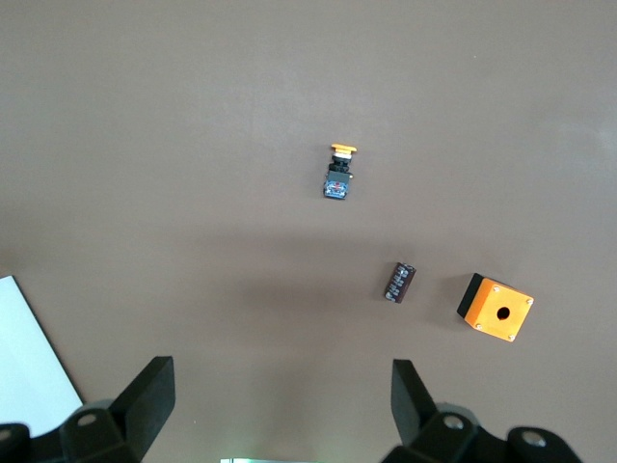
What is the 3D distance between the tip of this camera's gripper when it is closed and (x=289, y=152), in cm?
45.4

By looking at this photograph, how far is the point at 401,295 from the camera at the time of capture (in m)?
0.596

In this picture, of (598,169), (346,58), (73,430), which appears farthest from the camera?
(598,169)

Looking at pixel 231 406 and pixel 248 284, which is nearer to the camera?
pixel 248 284

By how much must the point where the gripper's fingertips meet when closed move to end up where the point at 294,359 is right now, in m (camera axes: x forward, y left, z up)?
(0.478, 0.017, -0.158)

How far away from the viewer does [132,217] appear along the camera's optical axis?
0.589 metres

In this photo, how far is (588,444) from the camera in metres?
0.690

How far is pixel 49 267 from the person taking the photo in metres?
0.600

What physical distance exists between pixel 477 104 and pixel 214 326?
21.76 inches

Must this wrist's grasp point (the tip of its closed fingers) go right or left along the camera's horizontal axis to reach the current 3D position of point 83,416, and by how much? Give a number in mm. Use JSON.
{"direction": "left", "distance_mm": 70}

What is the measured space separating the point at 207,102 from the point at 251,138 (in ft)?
0.271

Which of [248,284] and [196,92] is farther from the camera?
[248,284]

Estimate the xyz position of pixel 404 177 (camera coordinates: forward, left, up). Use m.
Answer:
(0.590, -0.148, 0.089)

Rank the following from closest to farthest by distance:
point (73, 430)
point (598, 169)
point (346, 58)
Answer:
1. point (73, 430)
2. point (346, 58)
3. point (598, 169)

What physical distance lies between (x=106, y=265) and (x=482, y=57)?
2.209 ft

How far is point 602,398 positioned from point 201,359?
72.3 cm

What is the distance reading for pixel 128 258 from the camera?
60.1 centimetres

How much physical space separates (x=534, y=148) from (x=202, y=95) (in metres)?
0.523

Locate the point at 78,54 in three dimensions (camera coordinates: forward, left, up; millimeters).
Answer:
(542, 341, 262)

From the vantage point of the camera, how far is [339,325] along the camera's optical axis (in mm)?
633

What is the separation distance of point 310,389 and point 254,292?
0.202m

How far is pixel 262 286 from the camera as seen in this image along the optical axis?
0.616 meters

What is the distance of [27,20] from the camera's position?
53.3 centimetres

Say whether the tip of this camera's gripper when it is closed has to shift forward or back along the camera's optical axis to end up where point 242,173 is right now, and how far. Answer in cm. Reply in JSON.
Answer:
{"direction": "forward", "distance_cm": 41.7}

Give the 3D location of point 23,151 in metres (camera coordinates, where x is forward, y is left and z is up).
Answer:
(0.566, 0.440, 0.124)

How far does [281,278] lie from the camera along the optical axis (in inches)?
24.19
